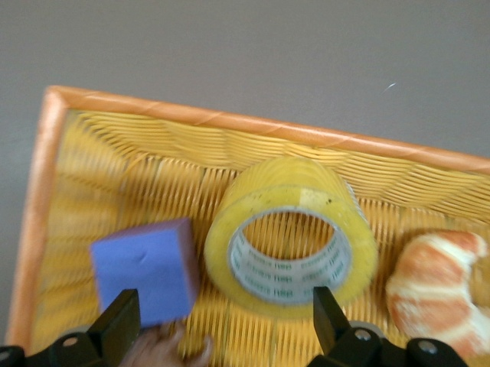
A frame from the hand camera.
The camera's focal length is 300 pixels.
Viewed in portrait after an anticlockwise quarter-turn, does the yellow basket at (121, 162) lie toward the top or bottom?
(A) top
(B) bottom

B

If the image were rotated 180 degrees, which side would the yellow basket at (121, 162) be on, left or right?
(A) left
(B) right

B

